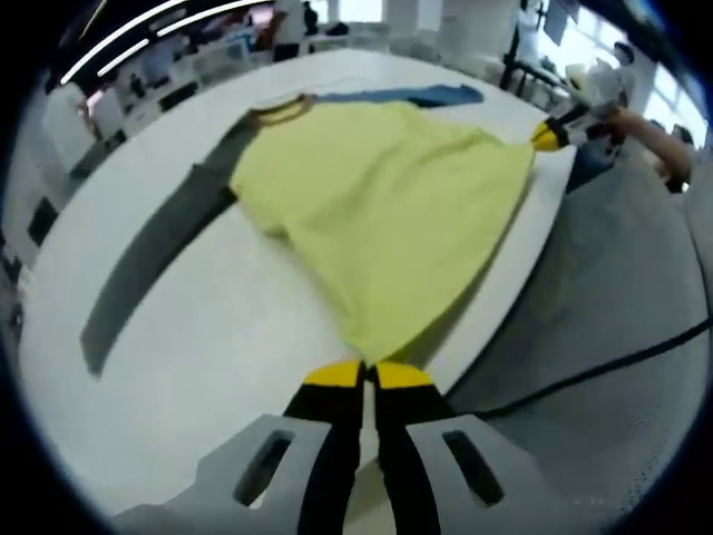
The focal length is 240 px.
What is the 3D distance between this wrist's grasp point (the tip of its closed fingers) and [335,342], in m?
0.040

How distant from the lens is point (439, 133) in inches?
12.04

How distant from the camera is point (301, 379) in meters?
0.144

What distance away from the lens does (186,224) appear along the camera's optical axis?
0.210 metres

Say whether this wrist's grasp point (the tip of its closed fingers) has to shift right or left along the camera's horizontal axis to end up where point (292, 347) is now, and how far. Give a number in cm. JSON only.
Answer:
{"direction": "left", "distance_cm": 5.0}

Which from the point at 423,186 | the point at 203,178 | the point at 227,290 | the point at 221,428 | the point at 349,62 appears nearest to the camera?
the point at 221,428

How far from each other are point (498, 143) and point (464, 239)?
0.236 metres

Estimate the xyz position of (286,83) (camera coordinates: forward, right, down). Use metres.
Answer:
(0.497, -0.223, -0.502)

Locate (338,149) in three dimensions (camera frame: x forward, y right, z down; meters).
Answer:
(0.276, -0.036, -0.142)

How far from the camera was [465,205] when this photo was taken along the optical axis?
20.8 cm

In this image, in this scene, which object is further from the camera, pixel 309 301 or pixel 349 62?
pixel 349 62

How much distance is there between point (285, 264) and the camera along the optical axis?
0.627ft

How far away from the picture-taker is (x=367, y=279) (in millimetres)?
164

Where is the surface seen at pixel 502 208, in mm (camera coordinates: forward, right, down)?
(215, 143, -56)

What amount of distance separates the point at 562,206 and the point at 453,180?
20.5 centimetres

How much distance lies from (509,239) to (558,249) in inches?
3.85

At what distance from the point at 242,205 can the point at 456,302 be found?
0.762ft

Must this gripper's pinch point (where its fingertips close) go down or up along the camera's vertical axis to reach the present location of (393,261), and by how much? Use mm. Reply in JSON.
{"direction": "up", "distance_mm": 51}

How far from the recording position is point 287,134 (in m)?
0.304

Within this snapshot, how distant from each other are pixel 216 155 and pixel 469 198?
34.6cm

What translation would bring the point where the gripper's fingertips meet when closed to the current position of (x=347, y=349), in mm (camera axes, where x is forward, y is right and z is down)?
(32, -11, 10)

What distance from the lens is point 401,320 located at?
144mm

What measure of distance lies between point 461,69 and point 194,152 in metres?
4.883

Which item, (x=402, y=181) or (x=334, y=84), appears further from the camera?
(x=334, y=84)

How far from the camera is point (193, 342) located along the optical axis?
15.0 centimetres

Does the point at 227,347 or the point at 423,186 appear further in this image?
the point at 423,186

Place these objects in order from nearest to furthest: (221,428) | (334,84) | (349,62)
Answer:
(221,428) < (334,84) < (349,62)
